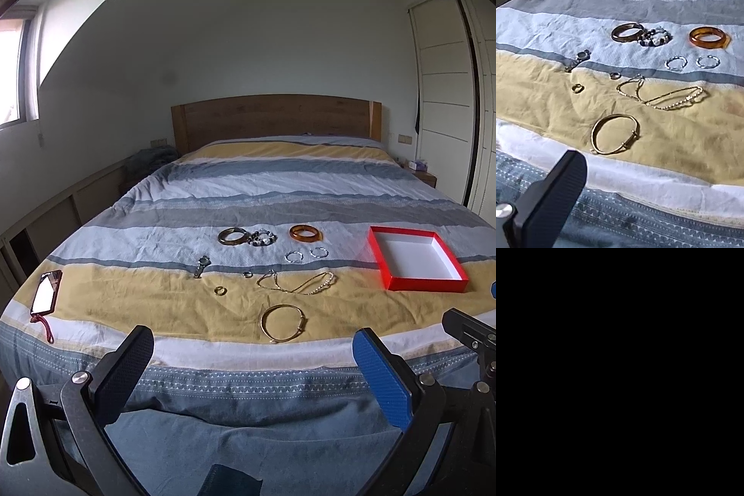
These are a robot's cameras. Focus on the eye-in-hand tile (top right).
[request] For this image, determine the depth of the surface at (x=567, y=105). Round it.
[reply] 46 cm
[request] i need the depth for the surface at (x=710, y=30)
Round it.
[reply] 53 cm
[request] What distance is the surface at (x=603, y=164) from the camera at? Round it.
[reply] 35 cm
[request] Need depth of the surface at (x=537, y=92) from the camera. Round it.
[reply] 49 cm
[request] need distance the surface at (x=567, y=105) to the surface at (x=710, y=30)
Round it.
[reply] 33 cm
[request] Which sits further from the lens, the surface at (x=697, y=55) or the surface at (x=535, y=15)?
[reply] the surface at (x=535, y=15)
